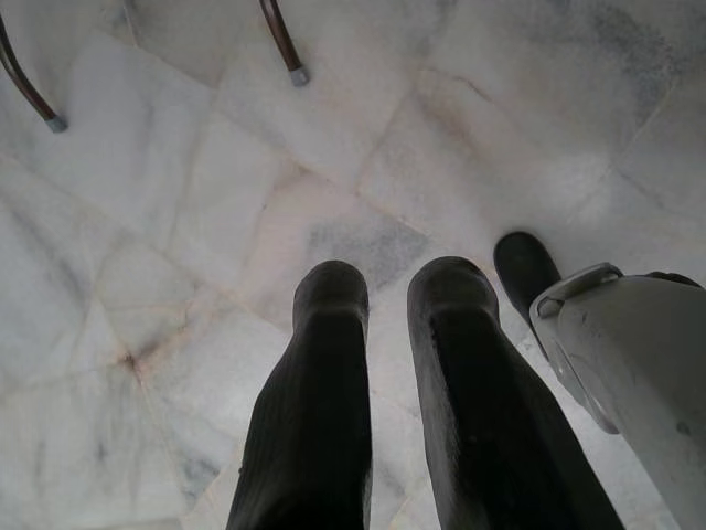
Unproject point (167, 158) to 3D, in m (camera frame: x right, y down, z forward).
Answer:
(-0.298, -0.165, 0.695)

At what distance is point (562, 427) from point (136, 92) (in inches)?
30.89

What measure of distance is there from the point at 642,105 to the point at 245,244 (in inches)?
22.01

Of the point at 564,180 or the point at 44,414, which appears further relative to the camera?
the point at 44,414

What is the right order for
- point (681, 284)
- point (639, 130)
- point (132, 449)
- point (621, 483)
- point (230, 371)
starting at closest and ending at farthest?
point (681, 284)
point (639, 130)
point (621, 483)
point (230, 371)
point (132, 449)

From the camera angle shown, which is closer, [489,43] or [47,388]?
[489,43]

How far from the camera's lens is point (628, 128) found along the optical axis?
0.541 meters

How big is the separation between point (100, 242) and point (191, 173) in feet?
0.717

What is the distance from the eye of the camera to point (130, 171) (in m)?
0.718

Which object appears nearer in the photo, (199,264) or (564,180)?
(564,180)

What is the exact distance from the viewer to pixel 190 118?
26.56 inches

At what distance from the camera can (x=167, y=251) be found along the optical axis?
0.720 m

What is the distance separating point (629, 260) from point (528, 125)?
213 millimetres

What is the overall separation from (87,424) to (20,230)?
0.379 meters

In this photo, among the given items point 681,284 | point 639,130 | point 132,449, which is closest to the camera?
point 681,284

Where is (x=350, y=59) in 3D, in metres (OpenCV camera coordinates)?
(-0.010, -0.278, 0.604)

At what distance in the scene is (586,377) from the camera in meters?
0.243

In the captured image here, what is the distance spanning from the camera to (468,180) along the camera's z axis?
1.936ft

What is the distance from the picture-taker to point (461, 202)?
0.596 meters

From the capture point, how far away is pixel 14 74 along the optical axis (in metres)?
0.658

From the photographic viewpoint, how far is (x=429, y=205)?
0.607 metres

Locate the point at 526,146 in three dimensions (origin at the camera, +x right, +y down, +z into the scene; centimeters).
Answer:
(21.7, -15.1, 56.9)

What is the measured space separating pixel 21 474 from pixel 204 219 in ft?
2.310
